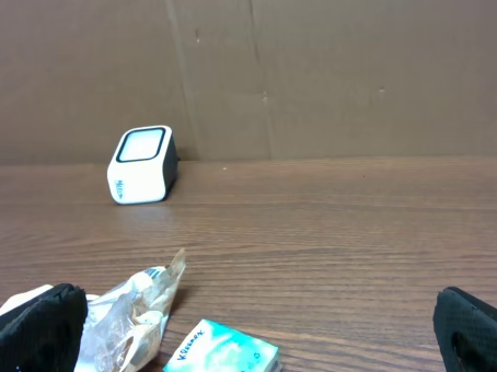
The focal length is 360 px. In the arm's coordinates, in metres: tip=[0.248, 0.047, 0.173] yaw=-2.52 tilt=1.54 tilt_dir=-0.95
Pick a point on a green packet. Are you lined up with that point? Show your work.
Green packet: pixel (217, 349)
Going straight down, the gripper lands: below the picture
Error right in the picture ≈ -0.056 m
Error up in the picture ≈ 0.110 m
Picture right, in the arm's axes = (cos(yaw), sin(yaw)) = (cos(-2.52), sin(-2.52)) = (-0.813, -0.582)
Picture up, in the arm's axes = (-sin(yaw), cos(yaw)) = (0.582, -0.813)
Move = error right × picture right + error up × picture up = -0.056 × (-0.813, -0.582) + 0.110 × (0.582, -0.813) = (0.110, -0.057) m
Target = tip + move = (0.248, 0.047) + (0.110, -0.057) = (0.358, -0.010) m
Length of the move = √(0.110² + (-0.057)²) = 0.124 m
Lined up (within 0.02 m)? 0.124 ≥ 0.02, so no
